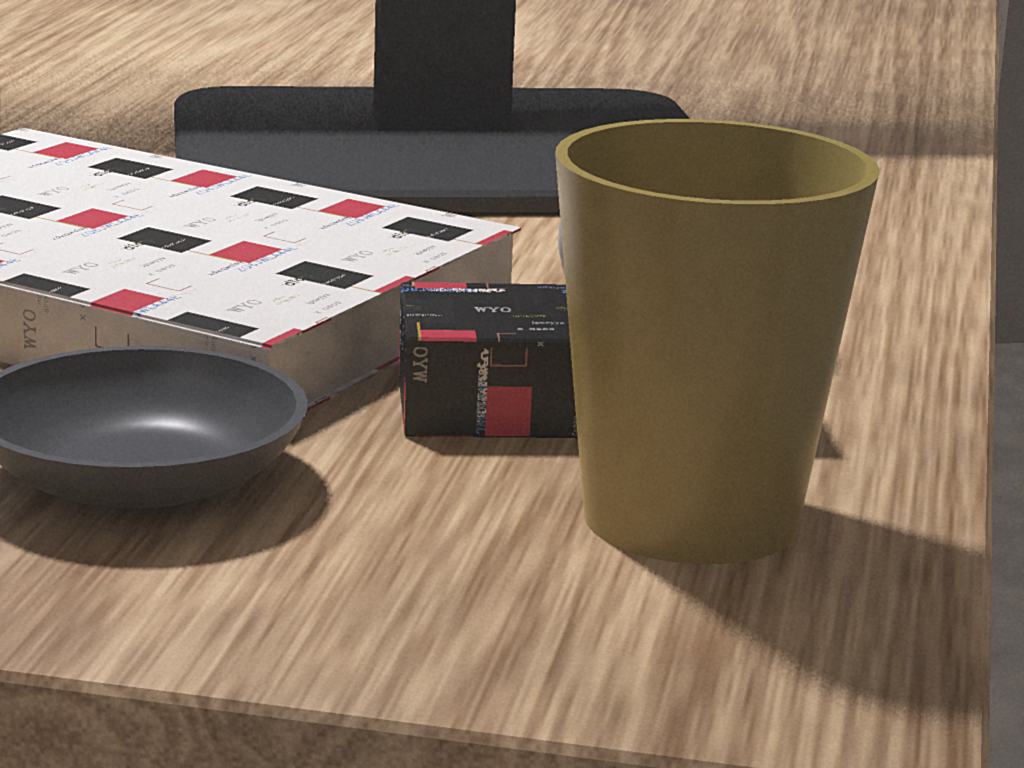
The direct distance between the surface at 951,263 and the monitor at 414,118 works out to twenty-four centimetres.
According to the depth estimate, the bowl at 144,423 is sixty-eight centimetres from the camera.
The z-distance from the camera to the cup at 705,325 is fifty-nine centimetres.
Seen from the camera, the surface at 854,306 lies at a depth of eighty-two centimetres.
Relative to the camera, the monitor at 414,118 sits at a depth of ninety-eight centimetres.
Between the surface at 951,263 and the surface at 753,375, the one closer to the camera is the surface at 753,375.
